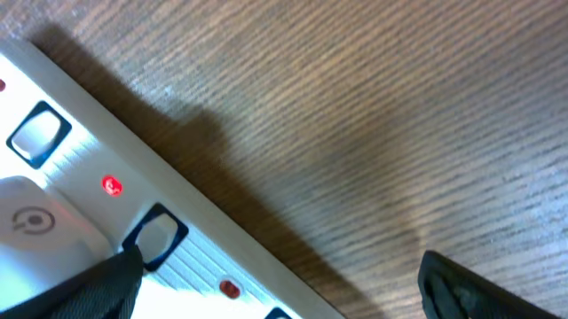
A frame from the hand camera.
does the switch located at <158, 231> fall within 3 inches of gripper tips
yes

